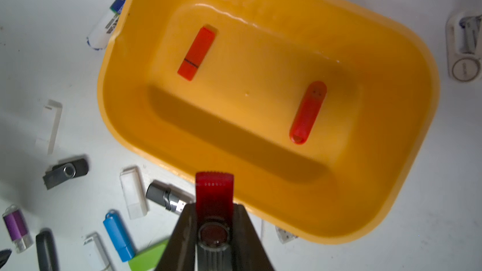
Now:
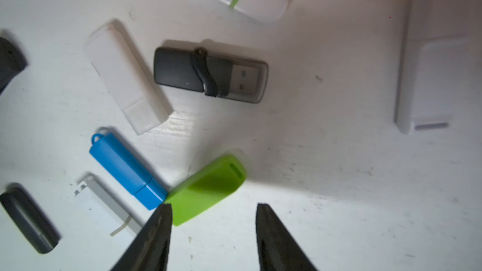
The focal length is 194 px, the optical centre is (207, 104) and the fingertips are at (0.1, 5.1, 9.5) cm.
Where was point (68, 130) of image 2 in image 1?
[94, 206]
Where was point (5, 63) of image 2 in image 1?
[81, 170]
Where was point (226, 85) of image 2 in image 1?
[174, 207]
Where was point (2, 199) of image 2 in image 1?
[37, 237]
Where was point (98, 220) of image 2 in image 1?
[90, 263]
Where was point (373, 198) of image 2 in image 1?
out of view
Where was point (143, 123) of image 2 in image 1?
[135, 214]
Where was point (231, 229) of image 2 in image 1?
out of view
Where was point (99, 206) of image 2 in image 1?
[95, 254]
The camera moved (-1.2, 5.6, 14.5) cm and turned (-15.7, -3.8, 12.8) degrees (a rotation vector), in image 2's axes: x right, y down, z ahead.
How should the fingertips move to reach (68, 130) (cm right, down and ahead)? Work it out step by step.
Same point in image 1: (94, 206)
Lens distortion: small
Without the rotation = (94, 206) rotated by (15.7, 3.8, -12.8) degrees = (138, 161)
Parallax in x = 138 - 68 = 70 px
Pixels from centre = 138 - 207 = -69 px
Depth = (focal length * move right - pixels from centre * move ahead) / parallax = (194 * (-1.2) - (-69) * 14.5) / 70 = (-232.8 - (-1000.5)) / 70 = 767.7 / 70 = 11.0 cm
Right of the camera ~ -7.9 cm
Down from the camera ~ 1.3 cm
Offset = (right, down, depth) - fingertips = (-7.9, 1.3, 11.0) - (0.1, 5.1, 9.5) = (-8.0, -3.8, 1.5) cm
Would closing now pinch that exact spot? no
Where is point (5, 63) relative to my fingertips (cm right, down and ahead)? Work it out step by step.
Same point in image 1: (81, 170)
Lens distortion: small
Without the rotation = (81, 170) rotated by (15.7, 3.8, -12.8) degrees = (116, 135)
Parallax in x = 116 - 5 = 111 px
Pixels from centre = 116 - 207 = -91 px
Depth = (focal length * move right - pixels from centre * move ahead) / parallax = (194 * (-1.2) - (-91) * 14.5) / 111 = (-232.8 - (-1319.5)) / 111 = 1086.7 / 111 = 9.8 cm
Right of the camera = (x - centre x) * depth / focal length = (5 - 207) * 9.8 / 194 = -10.2 cm
Down from the camera = (y - centre y) * depth / focal length = (63 - 104) * 9.8 / 194 = -2.1 cm
Offset = (right, down, depth) - fingertips = (-10.2, -2.1, 9.8) - (0.1, 5.1, 9.5) = (-10.3, -7.2, 0.3) cm
Would closing now pinch that exact spot? no
